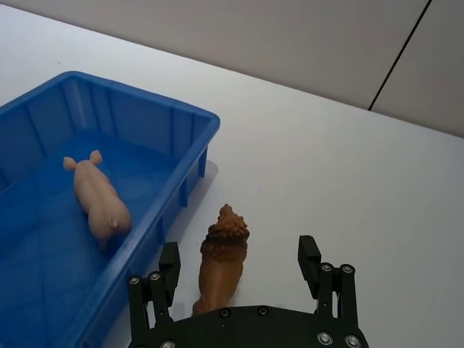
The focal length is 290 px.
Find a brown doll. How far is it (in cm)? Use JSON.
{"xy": [223, 262], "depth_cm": 19.7}
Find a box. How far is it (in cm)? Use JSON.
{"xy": [146, 101], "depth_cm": 29.5}
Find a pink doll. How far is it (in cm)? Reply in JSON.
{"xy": [98, 199], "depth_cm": 21.9}
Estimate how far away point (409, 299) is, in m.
0.259
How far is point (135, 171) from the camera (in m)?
0.312
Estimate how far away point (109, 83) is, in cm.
30.1
